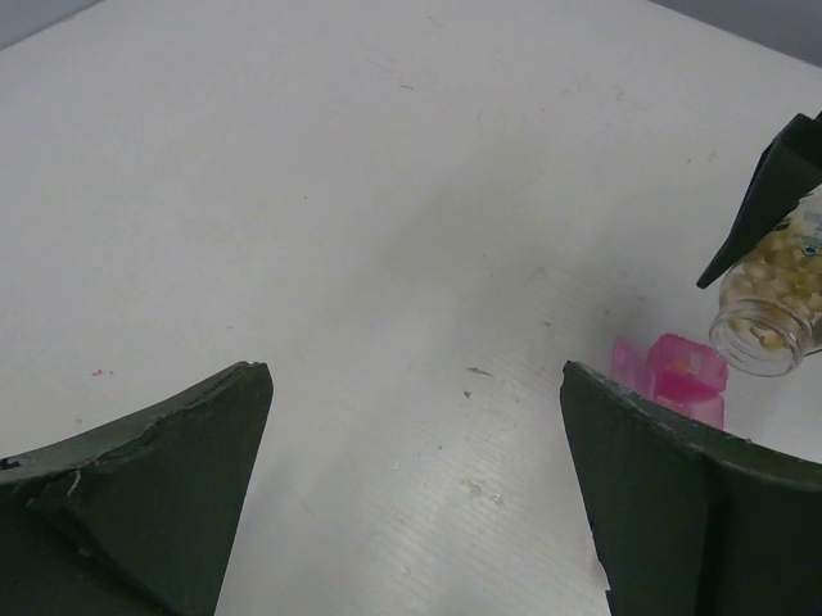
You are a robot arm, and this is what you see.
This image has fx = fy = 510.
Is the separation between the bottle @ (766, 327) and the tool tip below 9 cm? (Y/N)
N.
